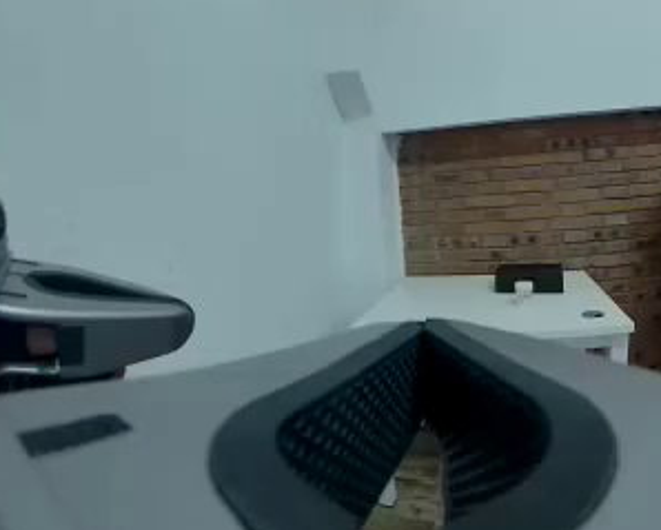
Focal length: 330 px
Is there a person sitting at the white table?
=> No, nobody is sitting at the table.
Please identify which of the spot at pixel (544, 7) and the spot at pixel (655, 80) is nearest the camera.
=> spot at pixel (655, 80)
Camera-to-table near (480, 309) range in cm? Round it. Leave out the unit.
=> 103
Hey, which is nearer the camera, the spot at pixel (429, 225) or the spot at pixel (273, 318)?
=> spot at pixel (273, 318)
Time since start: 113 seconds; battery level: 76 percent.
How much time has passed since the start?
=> 113 seconds have passed since the start.
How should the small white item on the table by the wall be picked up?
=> Gently, with a light grip
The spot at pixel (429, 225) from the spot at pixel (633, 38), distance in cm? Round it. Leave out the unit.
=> 121
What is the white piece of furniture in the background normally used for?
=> Working at or putting things on
